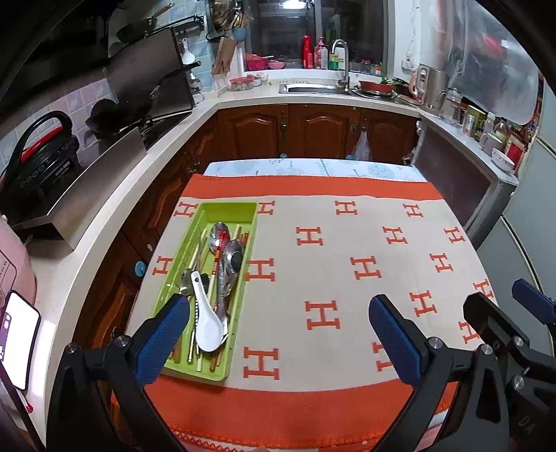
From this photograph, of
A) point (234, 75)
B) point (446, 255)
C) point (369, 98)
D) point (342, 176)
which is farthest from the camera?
point (234, 75)

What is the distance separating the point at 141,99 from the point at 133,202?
0.456 m

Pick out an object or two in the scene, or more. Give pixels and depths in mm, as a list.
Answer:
- U-shaped counter (243, 99): 869 mm
- tall faucet (346, 78): 1065 mm
- sink (312, 88): 1061 mm
- white soup spoon (208, 327): 253 mm

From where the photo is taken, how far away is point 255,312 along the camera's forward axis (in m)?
0.292

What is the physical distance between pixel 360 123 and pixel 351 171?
59.8 centimetres

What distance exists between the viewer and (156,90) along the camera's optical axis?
545 mm

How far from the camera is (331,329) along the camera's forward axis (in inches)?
10.55

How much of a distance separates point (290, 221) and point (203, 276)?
0.194m

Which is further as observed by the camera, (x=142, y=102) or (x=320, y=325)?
(x=142, y=102)

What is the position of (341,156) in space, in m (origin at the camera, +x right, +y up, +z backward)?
(0.356, 0.434, -1.083)

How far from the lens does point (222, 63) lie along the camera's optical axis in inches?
35.00

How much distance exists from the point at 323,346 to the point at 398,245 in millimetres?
237

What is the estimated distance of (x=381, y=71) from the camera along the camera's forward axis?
1.090 m

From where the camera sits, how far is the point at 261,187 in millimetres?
493

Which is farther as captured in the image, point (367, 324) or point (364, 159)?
point (364, 159)

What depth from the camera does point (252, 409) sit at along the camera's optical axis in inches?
7.77

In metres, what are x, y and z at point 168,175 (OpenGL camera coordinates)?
(-0.322, 0.179, -0.559)

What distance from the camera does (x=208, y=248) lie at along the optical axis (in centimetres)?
37.0
